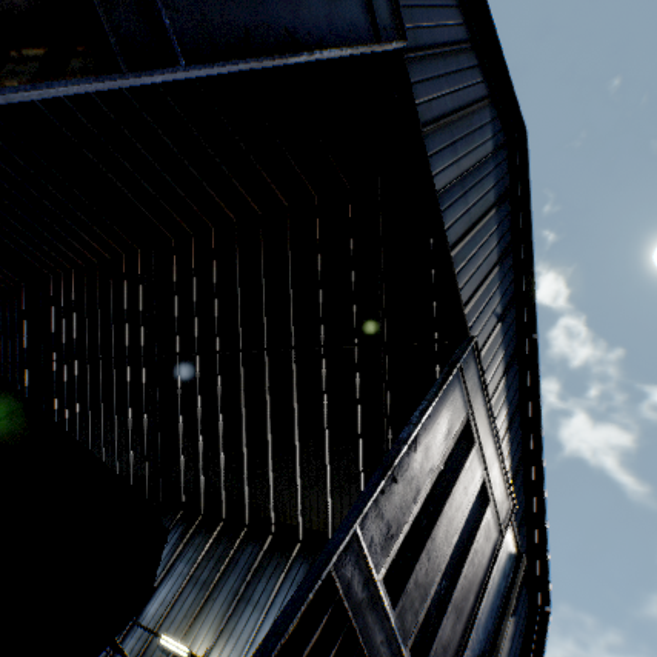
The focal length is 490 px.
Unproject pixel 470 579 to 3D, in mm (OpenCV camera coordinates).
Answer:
(2753, 4927, 9697)

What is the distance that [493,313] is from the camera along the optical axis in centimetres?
1226

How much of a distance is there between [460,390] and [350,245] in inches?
346

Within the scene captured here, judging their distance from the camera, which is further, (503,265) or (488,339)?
(503,265)

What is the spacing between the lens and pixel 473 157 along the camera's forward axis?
11.7 m

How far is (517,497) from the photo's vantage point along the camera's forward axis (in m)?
13.0

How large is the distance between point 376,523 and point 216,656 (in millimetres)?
13151

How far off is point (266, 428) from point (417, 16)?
14617 mm

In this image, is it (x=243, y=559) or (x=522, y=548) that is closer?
(x=522, y=548)

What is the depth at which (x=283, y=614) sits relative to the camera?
18.0ft

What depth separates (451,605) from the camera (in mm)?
8914

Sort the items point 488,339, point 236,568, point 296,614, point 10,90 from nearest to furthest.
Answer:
point 10,90, point 296,614, point 488,339, point 236,568

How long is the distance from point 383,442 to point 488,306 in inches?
251

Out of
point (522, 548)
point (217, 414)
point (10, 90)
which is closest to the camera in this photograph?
point (10, 90)

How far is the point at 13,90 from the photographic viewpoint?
3372mm

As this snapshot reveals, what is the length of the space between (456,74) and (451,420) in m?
7.47

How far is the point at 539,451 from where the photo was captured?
1383 cm

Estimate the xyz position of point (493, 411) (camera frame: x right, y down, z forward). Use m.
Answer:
(3.62, 1.86, 11.14)

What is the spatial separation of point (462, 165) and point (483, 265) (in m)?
2.33

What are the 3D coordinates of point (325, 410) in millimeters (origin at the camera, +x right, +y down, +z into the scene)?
(-136, 3019, 17958)

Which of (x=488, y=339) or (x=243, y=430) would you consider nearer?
(x=488, y=339)

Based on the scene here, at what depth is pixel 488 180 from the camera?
12540 millimetres

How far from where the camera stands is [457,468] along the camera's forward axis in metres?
9.75
